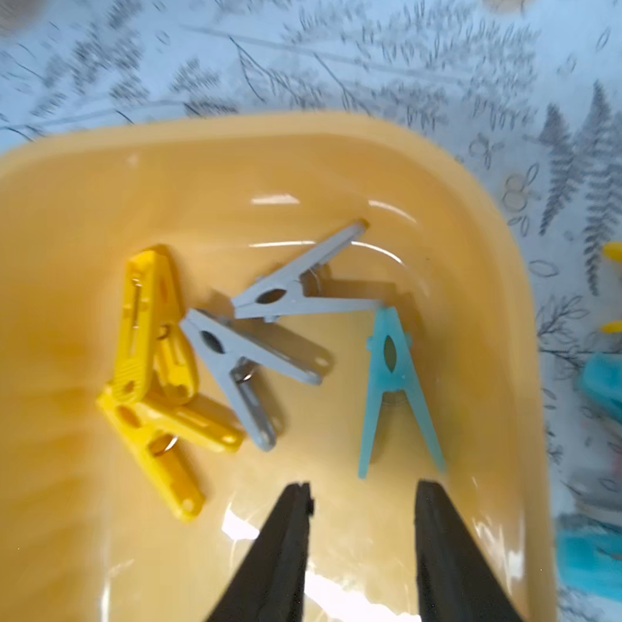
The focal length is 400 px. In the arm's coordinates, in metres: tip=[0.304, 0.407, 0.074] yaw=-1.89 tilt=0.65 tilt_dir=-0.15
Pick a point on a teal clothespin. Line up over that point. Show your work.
Teal clothespin: at (393, 378)
Going straight down, the gripper lands at: (381, 453)
Offset right in the picture ≈ 0.005 m
Offset up in the picture ≈ 0.025 m
Picture right, in the arm's axes = (cos(yaw), sin(yaw)) = (cos(-1.89), sin(-1.89)) = (-0.314, -0.949)
Picture up, in the arm's axes = (-sin(yaw), cos(yaw)) = (0.949, -0.314)
Move = offset right × picture right + offset up × picture up = 0.005 × (-0.314, -0.949) + 0.025 × (0.949, -0.314) = (0.022, -0.013) m
New position = tip + move = (0.304, 0.407) + (0.022, -0.013) = (0.326, 0.394) m
Length of the move = √(0.022² + (-0.013)²) = 0.026 m
Lined up already (within 0.02 m)? 0.026 ≥ 0.02, so no
